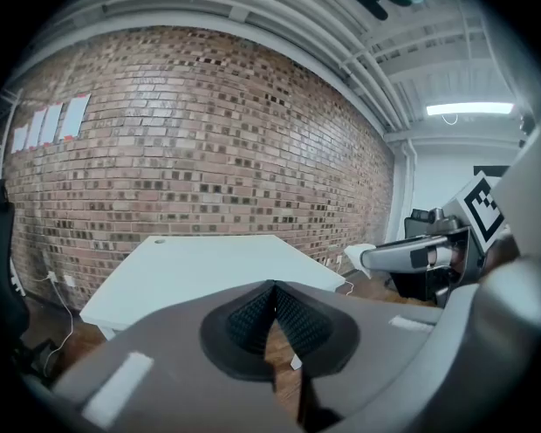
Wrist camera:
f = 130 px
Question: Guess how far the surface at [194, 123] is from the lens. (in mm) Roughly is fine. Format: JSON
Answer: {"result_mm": 611}

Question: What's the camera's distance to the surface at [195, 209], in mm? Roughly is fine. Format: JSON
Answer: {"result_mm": 709}

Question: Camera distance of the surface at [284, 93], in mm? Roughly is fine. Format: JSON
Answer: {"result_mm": 821}

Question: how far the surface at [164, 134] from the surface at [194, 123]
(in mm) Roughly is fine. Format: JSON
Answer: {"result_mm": 182}

